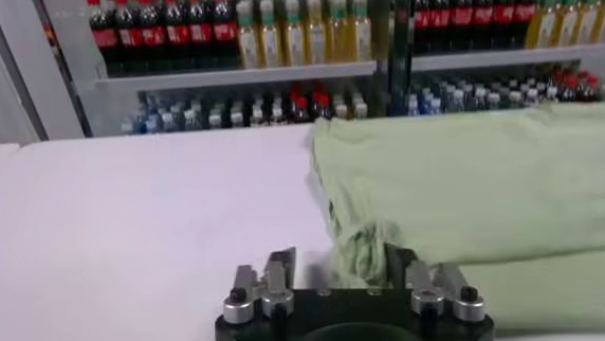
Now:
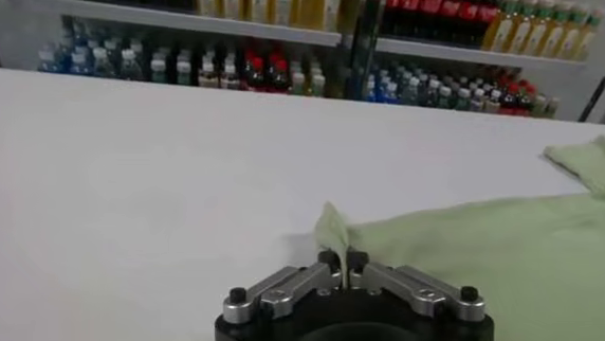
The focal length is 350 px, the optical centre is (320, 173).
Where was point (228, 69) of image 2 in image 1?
[276, 112]
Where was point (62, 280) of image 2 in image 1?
[131, 291]
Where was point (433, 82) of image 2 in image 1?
[479, 90]
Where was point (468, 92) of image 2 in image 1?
[519, 95]
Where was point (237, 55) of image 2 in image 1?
[283, 98]
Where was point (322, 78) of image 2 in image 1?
[364, 106]
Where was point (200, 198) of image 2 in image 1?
[239, 219]
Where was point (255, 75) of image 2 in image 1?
[301, 114]
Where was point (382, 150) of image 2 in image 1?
[407, 159]
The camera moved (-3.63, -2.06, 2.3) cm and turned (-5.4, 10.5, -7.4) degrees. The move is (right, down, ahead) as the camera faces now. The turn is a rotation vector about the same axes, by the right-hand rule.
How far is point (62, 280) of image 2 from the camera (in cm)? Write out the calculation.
Same point in image 1: (131, 291)
Lens distortion: small
Without the rotation = (131, 291) rotated by (5.4, -10.5, 7.4) degrees = (31, 236)
Shift in y = 236 − 280 = -44 px
Pixels from centre = 236 − 173 = 63 px
Depth = (focal length × move down − pixels from centre × move ahead) ÷ shift = (350 × (-2.06) − 63 × 2.3) ÷ (-44) = (-721 − 144.9) ÷ (-44) = -865.9 ÷ (-44) = 19.7 cm
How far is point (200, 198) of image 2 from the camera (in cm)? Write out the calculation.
Same point in image 1: (239, 219)
Lens distortion: small
Without the rotation = (239, 219) rotated by (5.4, -10.5, 7.4) degrees = (165, 172)
Shift in x = 165 − 200 = -35 px
Pixels from centre = 165 − 320 = -155 px
Depth = (focal length × move right − pixels from centre × move ahead) ÷ shift = (350 × (-3.63) − (-155) × 2.3) ÷ (-35) = (-1270.5 − (-356.5)) ÷ (-35) = -914 ÷ (-35) = 26.1 cm
